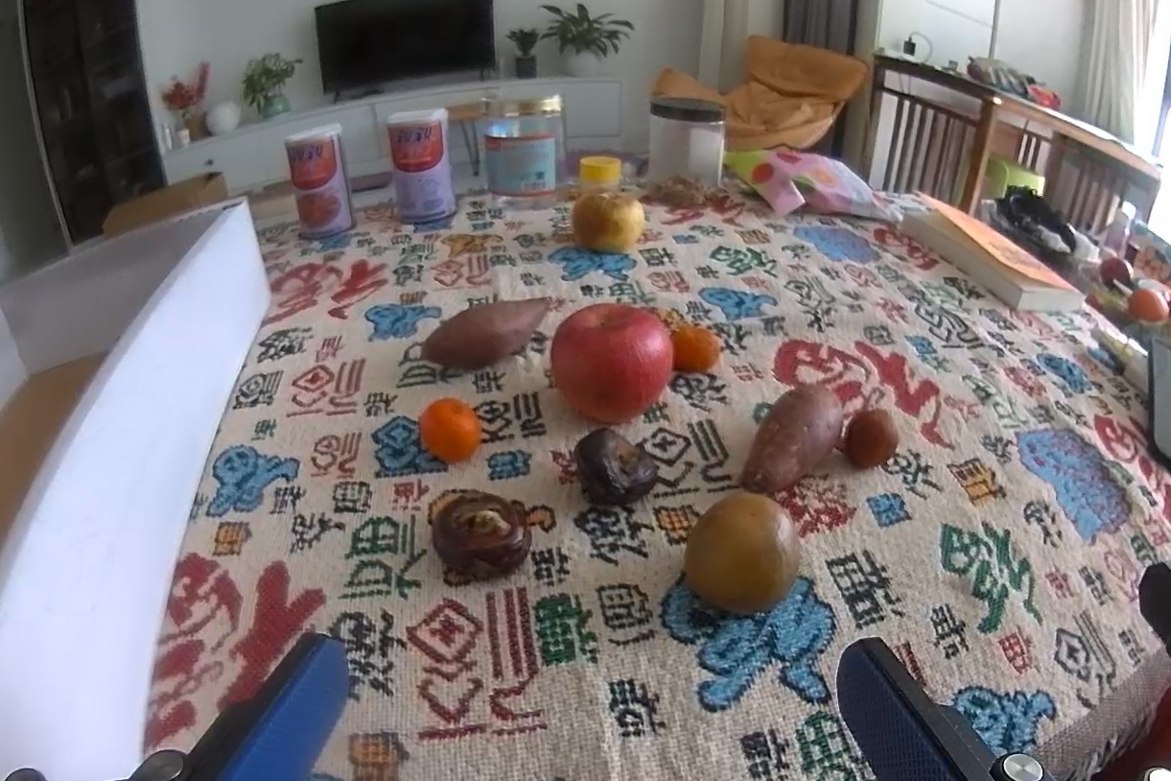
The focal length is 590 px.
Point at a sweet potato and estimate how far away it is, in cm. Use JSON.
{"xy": [791, 439], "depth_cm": 27.1}
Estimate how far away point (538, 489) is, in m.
0.288
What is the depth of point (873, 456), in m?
0.292
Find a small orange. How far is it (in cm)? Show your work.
Position in the image: (451, 430)
Edge pixels: (450, 398), (450, 463)
Apparent size = 463 - 398 = 65 px
True size ≈ 3.3 cm
Distance from the camera = focal length · true size / apparent size = 590 · 3.3 / 65 = 30.0 cm
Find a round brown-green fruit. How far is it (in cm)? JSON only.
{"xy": [741, 552], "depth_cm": 21.4}
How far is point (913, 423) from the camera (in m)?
0.330
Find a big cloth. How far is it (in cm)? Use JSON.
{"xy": [789, 681], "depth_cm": 21.3}
